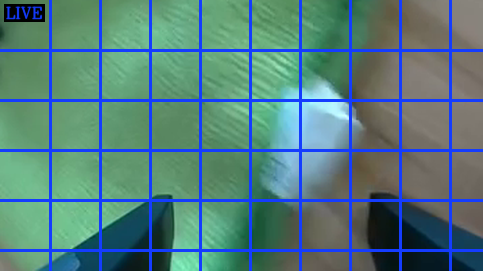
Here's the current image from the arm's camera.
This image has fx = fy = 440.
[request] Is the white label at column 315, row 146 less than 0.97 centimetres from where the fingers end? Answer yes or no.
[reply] no
